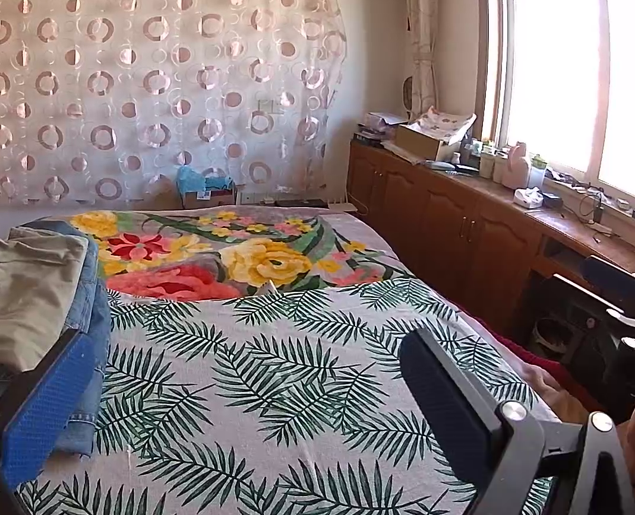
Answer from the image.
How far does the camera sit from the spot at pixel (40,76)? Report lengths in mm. About 1355 mm
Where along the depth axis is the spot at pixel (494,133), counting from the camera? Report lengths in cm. About 179.7 cm
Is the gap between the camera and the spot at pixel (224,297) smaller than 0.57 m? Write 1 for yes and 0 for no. 0
